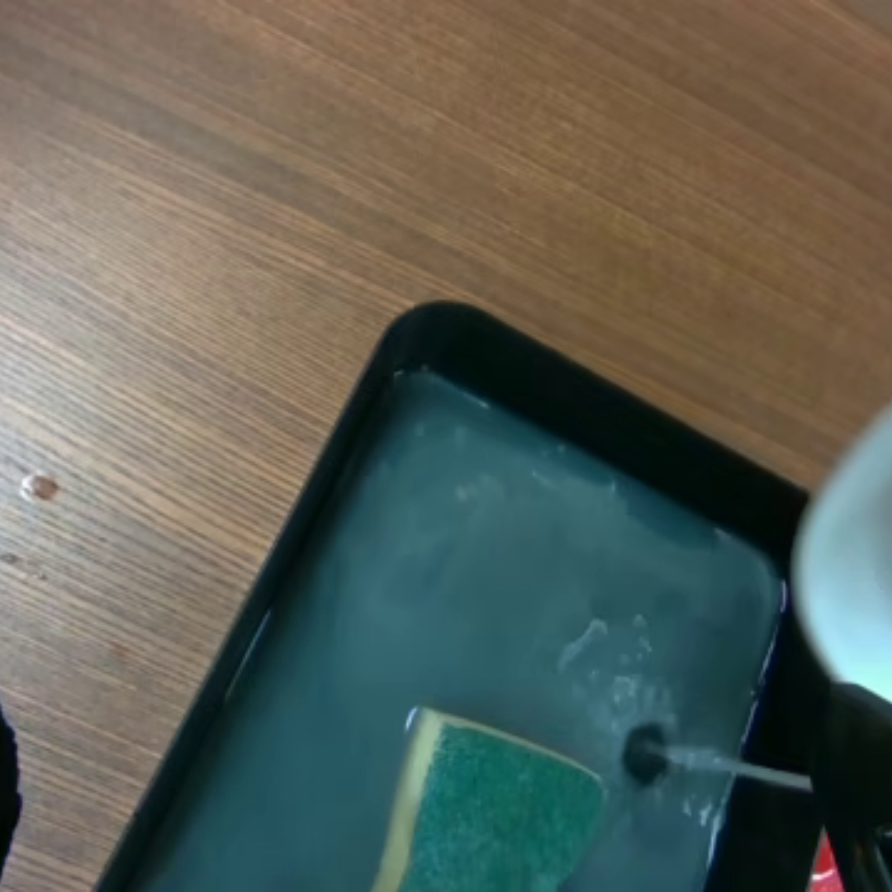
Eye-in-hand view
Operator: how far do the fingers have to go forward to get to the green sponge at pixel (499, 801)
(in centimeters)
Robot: 9.1 centimeters
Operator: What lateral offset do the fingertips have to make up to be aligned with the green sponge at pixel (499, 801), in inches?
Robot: right 1.0 inches
